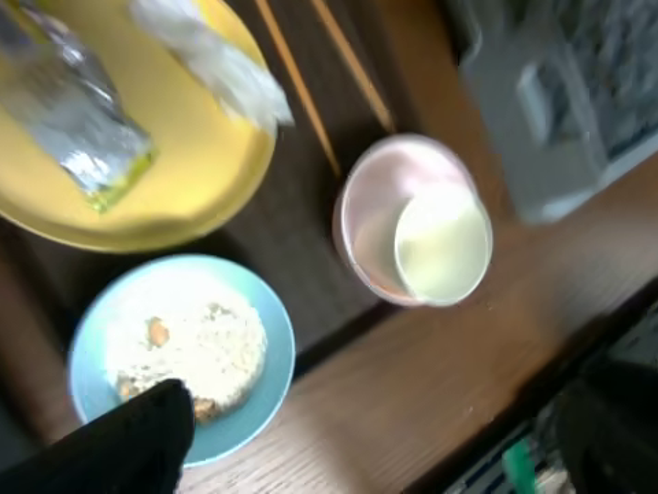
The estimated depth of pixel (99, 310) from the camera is 251 millimetres.
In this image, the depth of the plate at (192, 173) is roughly 305 millimetres.
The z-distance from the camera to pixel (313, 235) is 338 millimetres.
